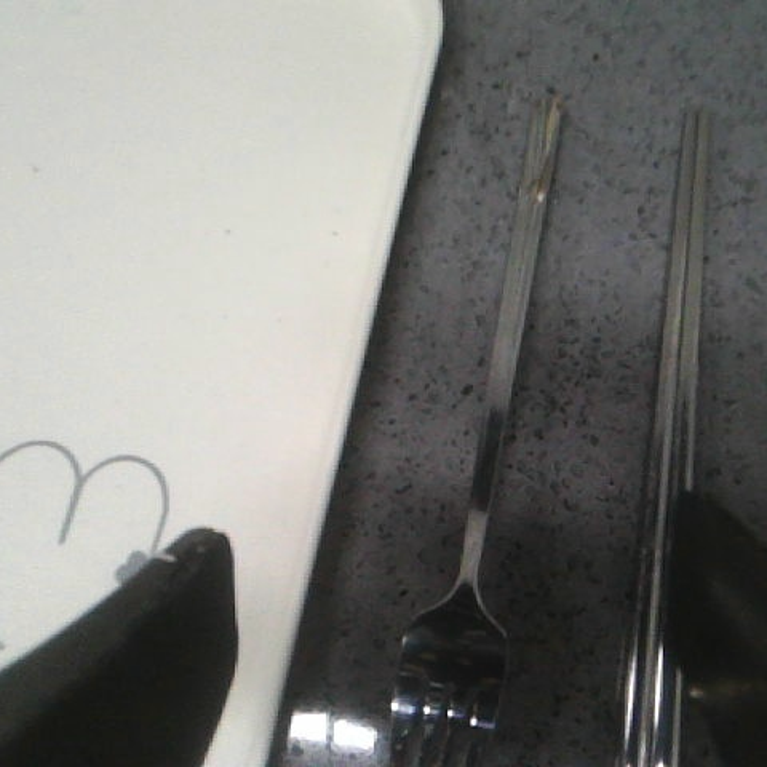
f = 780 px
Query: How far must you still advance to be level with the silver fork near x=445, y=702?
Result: 4.4 cm
